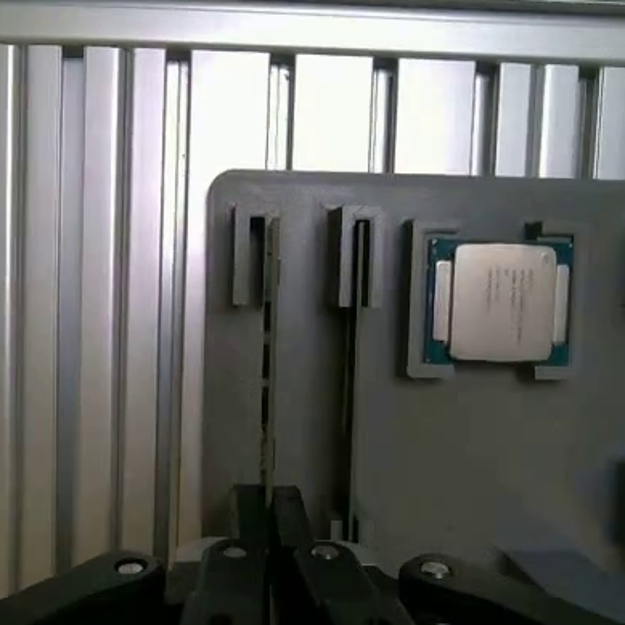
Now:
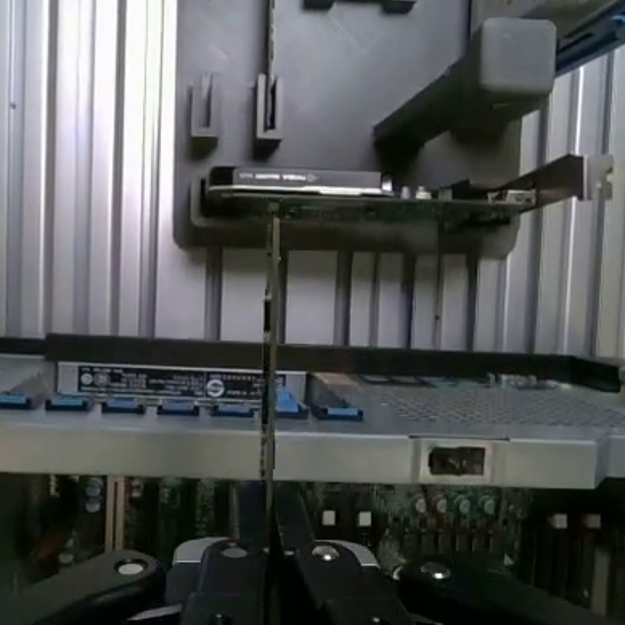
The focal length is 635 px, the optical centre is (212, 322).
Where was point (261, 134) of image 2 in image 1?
hidden
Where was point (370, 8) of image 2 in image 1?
[501, 376]
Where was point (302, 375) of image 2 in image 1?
out of view
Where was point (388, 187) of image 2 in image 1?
out of view
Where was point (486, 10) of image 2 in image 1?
out of view
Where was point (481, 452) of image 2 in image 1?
out of view
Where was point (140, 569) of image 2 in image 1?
on the gripper
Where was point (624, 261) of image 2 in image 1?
out of view
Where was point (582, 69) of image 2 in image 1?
out of view
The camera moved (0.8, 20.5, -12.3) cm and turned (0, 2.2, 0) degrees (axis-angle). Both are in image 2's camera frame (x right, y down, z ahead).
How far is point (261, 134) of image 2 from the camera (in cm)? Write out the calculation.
Same point in image 1: hidden, so can't triangulate
Depth by eye ≈ 34.8 cm
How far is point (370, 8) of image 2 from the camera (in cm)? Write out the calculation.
Same point in image 1: (501, 376)
Lens distortion: small
With the camera's turn undone = (501, 376) rotated by (0, -2.2, 0) degrees = (472, 375)
Shift in y = 375 - 8 = 367 px
Pixels from centre = 375 - 322 = 53 px
Depth = (focal length * move down - pixels from centre * move ahead) / shift = (635 * 20.5 - 53 * (-12.3)) / 367 = (13017.5 - (-651.9)) / 367 = 13669.4 / 367 = 37.2 cm
